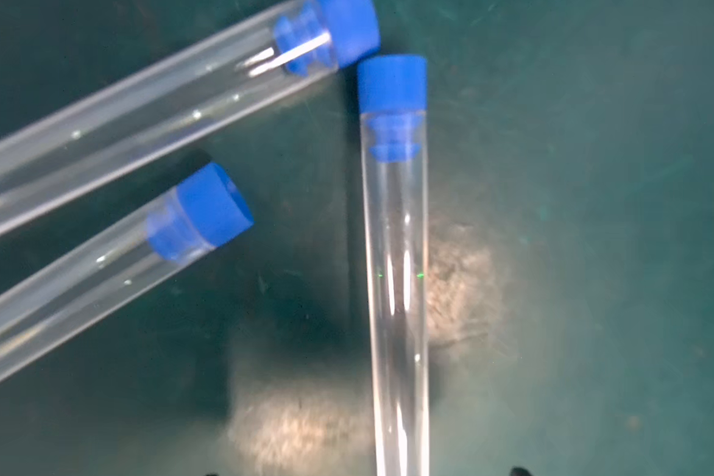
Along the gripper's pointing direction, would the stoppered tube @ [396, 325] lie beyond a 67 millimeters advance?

No

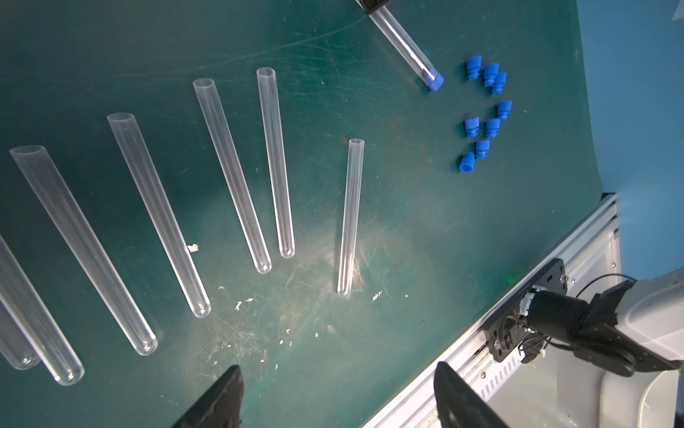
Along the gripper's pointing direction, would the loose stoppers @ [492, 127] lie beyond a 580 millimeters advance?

No

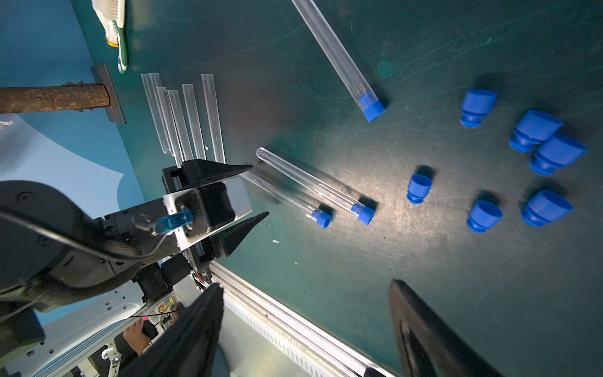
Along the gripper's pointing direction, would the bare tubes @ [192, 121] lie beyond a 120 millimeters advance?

Yes

